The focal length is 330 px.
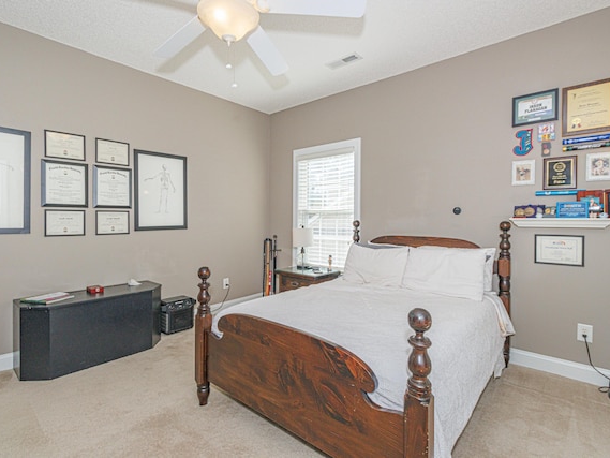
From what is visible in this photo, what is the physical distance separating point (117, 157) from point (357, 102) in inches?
106

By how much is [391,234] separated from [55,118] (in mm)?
3413

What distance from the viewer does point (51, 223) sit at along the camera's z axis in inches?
116

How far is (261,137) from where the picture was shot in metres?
4.79

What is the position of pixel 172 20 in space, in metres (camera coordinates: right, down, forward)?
(-1.05, -1.64, 2.61)

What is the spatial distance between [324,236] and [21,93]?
3270mm

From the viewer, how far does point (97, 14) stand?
2.52m

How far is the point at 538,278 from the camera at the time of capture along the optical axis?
276 centimetres

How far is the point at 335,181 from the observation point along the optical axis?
4.13 meters

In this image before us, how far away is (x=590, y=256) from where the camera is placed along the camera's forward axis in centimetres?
254

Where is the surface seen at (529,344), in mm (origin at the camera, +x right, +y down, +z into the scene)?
(1897, 980, 2813)

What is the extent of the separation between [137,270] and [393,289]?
2653 mm

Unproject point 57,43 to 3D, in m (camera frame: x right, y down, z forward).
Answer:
(-2.20, -1.65, 2.93)

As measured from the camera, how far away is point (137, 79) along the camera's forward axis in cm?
349

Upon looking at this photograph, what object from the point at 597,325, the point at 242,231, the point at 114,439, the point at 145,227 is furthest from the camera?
the point at 242,231

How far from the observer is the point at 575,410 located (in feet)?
7.05

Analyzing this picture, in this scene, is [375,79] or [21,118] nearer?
[21,118]

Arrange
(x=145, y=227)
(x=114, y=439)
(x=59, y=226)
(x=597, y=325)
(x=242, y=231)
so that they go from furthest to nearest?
(x=242, y=231) → (x=145, y=227) → (x=59, y=226) → (x=597, y=325) → (x=114, y=439)

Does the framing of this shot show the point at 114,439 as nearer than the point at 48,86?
Yes

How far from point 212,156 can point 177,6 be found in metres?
1.94

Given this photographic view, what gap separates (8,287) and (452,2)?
162 inches

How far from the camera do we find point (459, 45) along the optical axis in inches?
117

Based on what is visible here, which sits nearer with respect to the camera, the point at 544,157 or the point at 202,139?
the point at 544,157
